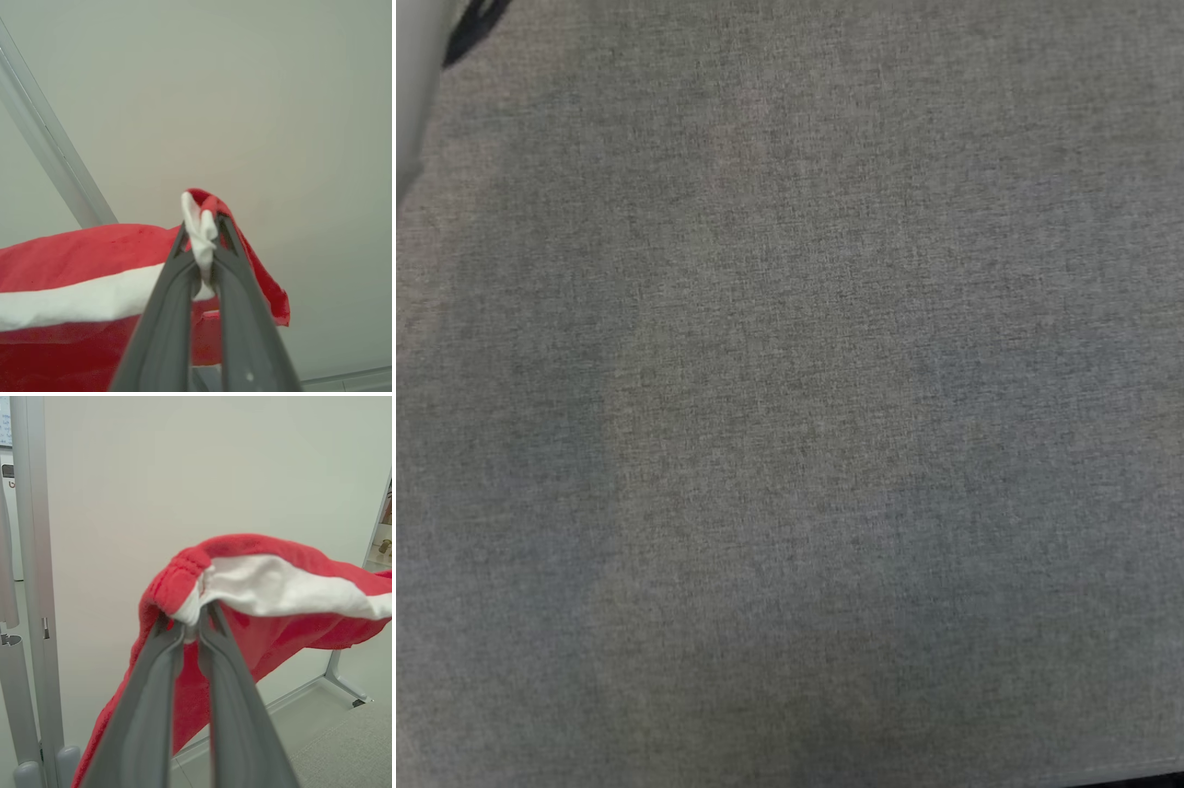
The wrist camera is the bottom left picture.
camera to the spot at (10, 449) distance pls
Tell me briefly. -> The camera sees the spot at (10, 449) at a depth of 0.285 m.
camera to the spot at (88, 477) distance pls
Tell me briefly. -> The camera sees the spot at (88, 477) at a depth of 0.343 m.
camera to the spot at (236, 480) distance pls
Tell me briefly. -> The camera sees the spot at (236, 480) at a depth of 0.479 m.
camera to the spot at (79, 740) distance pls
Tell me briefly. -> The camera sees the spot at (79, 740) at a depth of 0.486 m.
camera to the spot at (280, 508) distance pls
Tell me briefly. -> The camera sees the spot at (280, 508) at a depth of 0.570 m.
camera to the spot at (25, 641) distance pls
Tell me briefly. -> The camera sees the spot at (25, 641) at a depth of 0.371 m.
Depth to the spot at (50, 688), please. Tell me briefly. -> In camera coordinates, the spot at (50, 688) has a depth of 0.418 m.
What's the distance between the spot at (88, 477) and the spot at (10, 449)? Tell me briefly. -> From the spot at (88, 477) to the spot at (10, 449) it is 0.092 m.
